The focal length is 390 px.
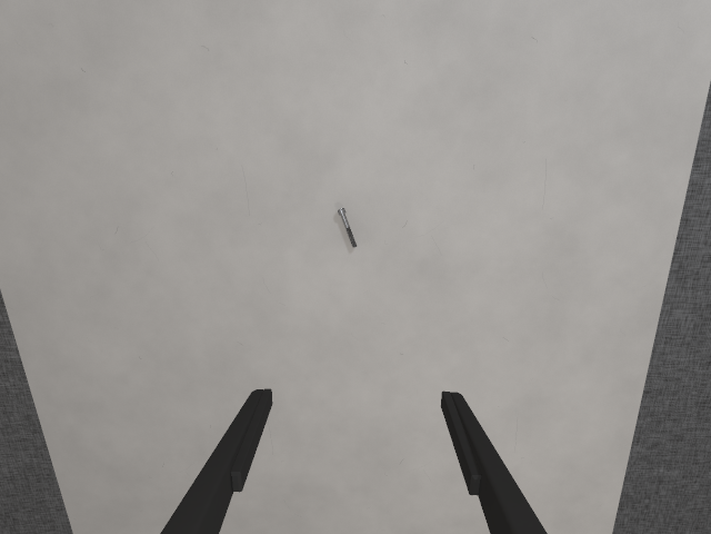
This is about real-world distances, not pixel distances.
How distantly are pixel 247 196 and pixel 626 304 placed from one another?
0.338m

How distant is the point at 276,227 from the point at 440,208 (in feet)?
0.447

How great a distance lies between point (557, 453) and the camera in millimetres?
389

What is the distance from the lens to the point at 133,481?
0.402 m

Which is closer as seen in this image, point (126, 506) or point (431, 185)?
point (431, 185)

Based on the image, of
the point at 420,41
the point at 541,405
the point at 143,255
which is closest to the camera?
the point at 420,41

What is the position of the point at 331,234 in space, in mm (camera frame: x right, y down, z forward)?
(-20, -27, 327)

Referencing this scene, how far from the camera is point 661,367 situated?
139.8 cm

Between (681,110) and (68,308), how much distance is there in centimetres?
52.8

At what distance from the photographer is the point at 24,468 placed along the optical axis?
60.71 inches

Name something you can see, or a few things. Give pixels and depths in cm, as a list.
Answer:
- bolt (347,226): 32.0 cm

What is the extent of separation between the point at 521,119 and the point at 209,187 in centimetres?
25.1

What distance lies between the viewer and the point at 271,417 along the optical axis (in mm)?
379

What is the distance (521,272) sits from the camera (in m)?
0.335

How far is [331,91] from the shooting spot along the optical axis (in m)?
0.296

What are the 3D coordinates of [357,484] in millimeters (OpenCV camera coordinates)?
(2, 222, 402)

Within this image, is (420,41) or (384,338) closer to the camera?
(420,41)

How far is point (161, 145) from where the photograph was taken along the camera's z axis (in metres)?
0.307
